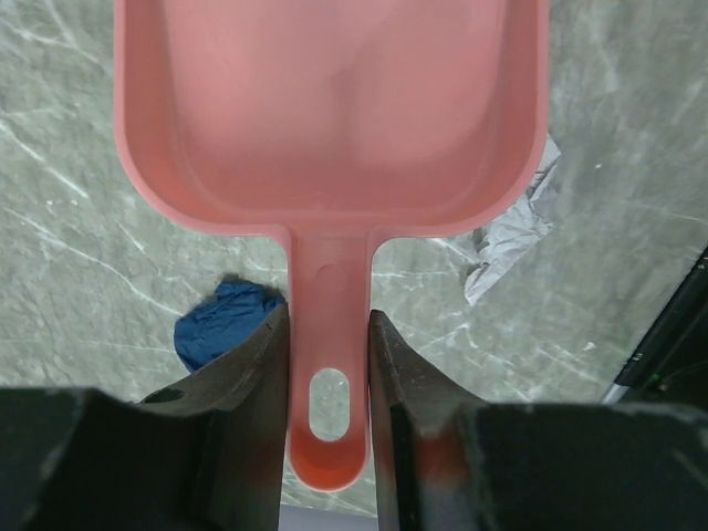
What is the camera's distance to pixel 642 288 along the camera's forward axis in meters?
0.267

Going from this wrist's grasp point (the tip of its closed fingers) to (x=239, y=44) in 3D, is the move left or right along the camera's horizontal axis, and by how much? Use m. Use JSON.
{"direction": "left", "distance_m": 0.036}

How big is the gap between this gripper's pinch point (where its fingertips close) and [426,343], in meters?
0.167

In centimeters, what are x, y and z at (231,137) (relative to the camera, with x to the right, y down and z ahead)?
(-4.5, -4.9, 16.2)

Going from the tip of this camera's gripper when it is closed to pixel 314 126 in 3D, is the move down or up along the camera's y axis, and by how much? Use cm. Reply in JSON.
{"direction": "up", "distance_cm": 7.1}

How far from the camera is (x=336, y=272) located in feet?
0.450

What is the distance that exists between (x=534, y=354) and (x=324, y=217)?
215mm

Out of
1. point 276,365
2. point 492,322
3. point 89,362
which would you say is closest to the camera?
point 276,365

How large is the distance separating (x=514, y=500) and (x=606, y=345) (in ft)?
1.021

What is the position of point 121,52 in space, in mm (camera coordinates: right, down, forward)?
(-74, -69, 137)

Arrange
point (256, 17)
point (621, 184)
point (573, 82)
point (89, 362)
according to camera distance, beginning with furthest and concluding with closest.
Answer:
point (89, 362), point (621, 184), point (573, 82), point (256, 17)

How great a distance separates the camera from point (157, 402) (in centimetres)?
7.0

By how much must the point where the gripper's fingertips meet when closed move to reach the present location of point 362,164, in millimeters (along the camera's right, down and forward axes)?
(10, -57, 14)

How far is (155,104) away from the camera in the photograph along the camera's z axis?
0.498ft

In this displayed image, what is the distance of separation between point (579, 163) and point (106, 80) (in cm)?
25.1

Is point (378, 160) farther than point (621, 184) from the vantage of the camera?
No

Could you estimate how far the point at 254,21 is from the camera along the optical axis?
0.514ft

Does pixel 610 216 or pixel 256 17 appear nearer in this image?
pixel 256 17

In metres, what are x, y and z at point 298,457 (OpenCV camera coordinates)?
(-0.017, 0.059, 0.136)

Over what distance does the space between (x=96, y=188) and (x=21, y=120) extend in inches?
1.96

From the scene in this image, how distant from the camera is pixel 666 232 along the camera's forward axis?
0.806 ft

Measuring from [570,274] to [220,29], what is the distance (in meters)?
0.231

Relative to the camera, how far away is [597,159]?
22.6 centimetres

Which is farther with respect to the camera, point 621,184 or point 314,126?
point 621,184

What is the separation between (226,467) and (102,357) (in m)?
0.328

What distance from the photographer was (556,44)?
0.199 meters

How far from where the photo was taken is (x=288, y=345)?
11.8 cm
